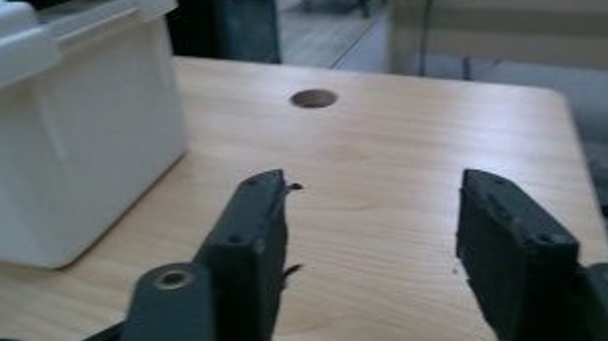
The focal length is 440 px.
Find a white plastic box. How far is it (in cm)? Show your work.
Location: (48, 116)
Endpoints: (51, 8), (51, 266)
Size in the image = 266 − 8 = 258 px
Real size ≈ 14.0 cm
Depth = focal length × real size / size in the image = 440 × 14.0 / 258 = 23.9 cm
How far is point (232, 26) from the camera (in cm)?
162.5
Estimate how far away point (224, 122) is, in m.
0.414
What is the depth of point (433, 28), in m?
1.479
